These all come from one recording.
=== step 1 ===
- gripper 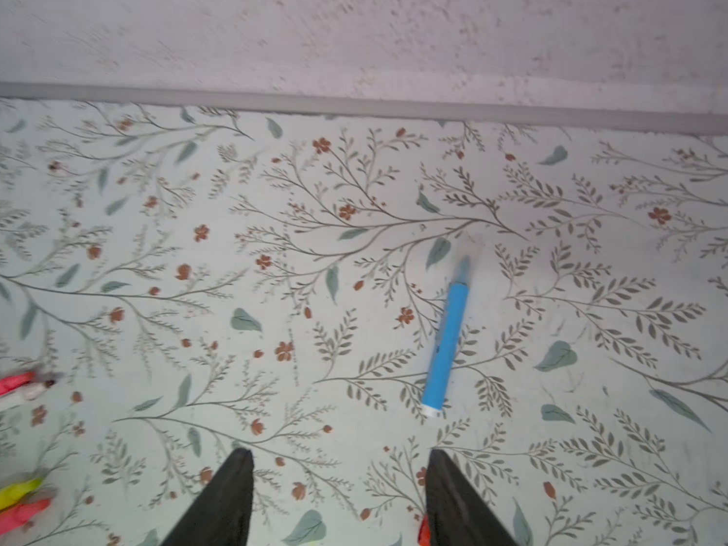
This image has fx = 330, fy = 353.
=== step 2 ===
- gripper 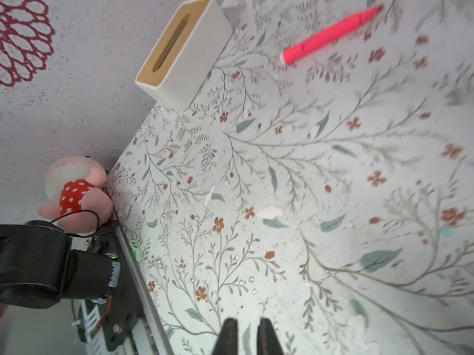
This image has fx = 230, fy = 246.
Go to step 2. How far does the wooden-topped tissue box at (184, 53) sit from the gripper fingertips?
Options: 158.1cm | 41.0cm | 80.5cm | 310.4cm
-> 41.0cm
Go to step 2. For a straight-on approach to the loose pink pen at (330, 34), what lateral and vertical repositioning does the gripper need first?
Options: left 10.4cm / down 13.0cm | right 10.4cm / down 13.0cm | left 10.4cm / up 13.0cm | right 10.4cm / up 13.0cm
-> right 10.4cm / up 13.0cm
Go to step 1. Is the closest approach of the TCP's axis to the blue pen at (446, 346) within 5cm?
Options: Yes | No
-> No
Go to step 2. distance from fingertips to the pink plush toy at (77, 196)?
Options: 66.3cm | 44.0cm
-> 44.0cm
